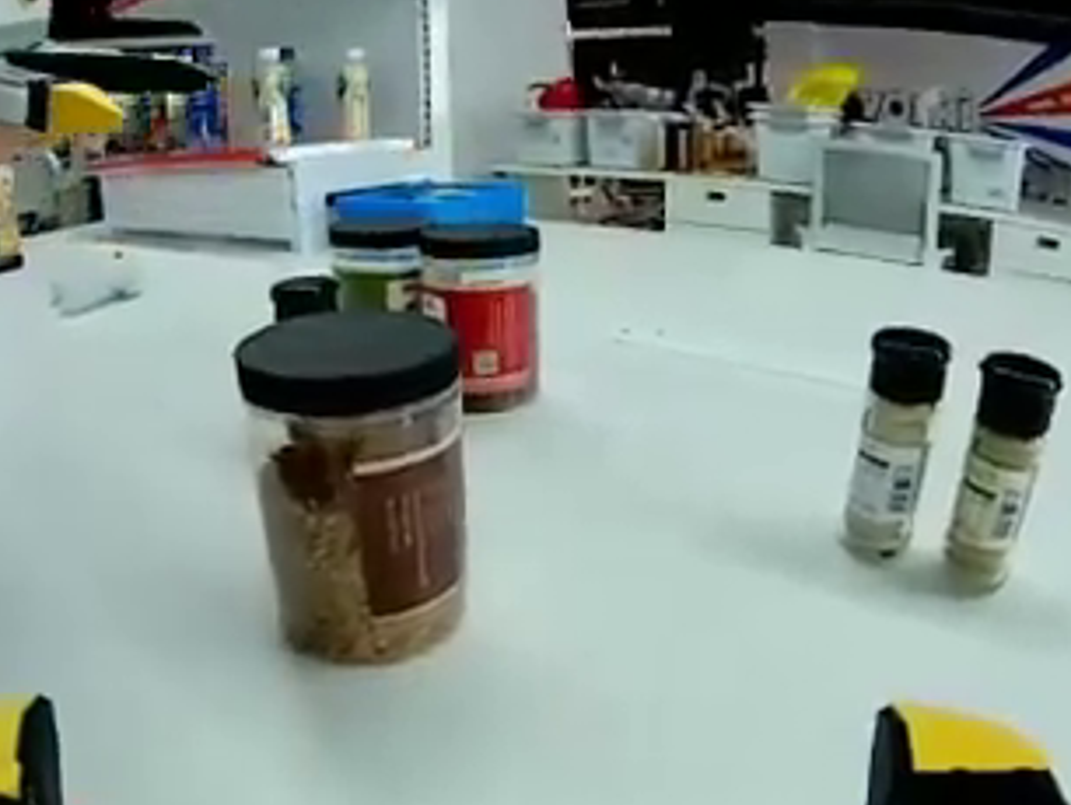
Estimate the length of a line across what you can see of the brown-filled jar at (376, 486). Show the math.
True size ≈ 7.5 cm
Edge pixels: (260, 491), (463, 484)
Size in the image = sqrt((463 - 260)^2 + (491 - 484)^2) = 203 px
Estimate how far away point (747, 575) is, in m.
0.317
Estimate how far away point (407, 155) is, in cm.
132.6
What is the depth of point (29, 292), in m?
0.983
